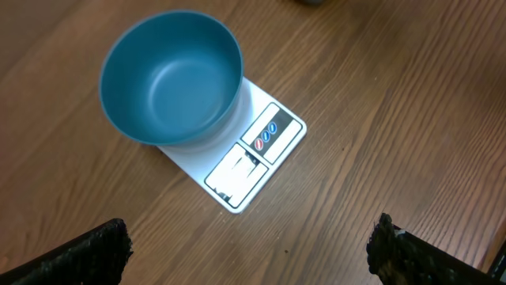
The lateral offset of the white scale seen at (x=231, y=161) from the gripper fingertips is 2.9 cm left.
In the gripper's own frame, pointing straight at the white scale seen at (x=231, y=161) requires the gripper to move down.
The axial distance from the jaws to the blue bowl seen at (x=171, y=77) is 28.7 cm.
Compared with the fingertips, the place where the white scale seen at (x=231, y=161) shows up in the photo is higher.
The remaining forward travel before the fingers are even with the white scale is 22.0 cm.
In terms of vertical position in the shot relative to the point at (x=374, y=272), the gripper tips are further up.
